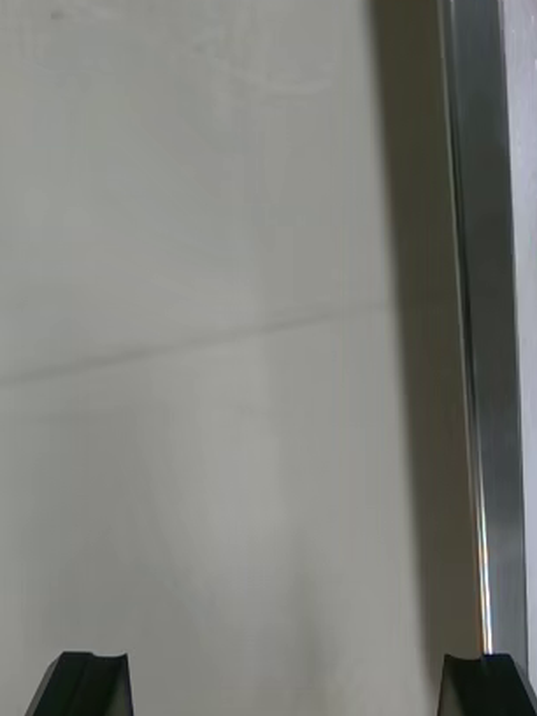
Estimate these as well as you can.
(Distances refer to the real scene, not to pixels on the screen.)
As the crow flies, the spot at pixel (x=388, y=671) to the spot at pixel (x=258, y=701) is 40 mm.
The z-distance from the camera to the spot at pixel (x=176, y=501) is 181 mm.
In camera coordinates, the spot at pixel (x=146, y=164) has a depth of 157 mm.
